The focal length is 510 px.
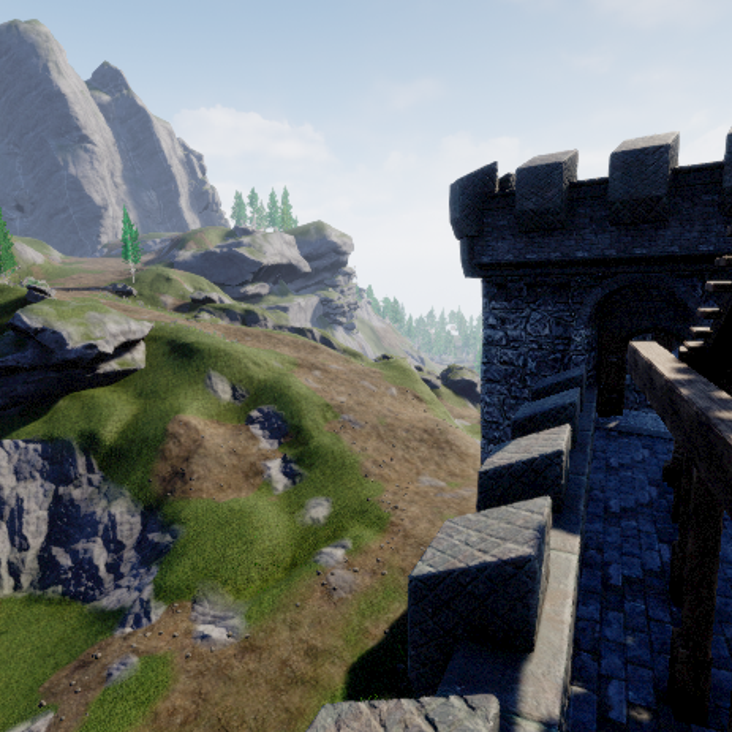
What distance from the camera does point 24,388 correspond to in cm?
4165

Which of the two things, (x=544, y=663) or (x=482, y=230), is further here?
(x=482, y=230)

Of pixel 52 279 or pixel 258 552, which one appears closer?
pixel 258 552

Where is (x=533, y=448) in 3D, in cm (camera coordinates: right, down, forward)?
(259, 127, 780)

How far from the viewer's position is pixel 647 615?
266 inches

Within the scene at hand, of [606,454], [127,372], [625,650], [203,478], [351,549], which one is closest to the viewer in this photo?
[625,650]

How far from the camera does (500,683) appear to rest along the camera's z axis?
172 inches

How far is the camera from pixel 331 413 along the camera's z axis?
142 ft

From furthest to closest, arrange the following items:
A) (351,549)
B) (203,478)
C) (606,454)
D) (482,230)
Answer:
(203,478) > (351,549) > (482,230) > (606,454)

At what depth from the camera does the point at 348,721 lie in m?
3.35

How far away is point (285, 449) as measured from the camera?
1556 inches

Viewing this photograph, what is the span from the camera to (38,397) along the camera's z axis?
42.7 meters

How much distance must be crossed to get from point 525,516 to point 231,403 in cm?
4205

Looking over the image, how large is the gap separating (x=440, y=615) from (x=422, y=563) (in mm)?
509

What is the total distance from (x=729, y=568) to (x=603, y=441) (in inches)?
235

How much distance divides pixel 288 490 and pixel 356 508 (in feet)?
18.1

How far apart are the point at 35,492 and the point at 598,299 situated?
1524 inches

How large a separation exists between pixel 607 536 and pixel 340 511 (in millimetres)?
24916

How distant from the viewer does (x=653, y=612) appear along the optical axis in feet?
22.3

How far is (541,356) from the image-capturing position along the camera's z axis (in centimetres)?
1603

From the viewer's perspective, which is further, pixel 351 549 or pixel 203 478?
pixel 203 478

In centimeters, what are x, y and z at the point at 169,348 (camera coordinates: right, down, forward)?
(-1911, -170, 4955)

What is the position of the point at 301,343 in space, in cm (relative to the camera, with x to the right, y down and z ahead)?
(-750, -258, 5894)
